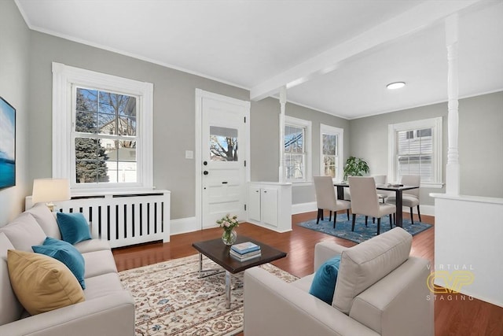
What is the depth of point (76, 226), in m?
2.115
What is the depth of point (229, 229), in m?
2.152
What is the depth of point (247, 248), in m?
1.995
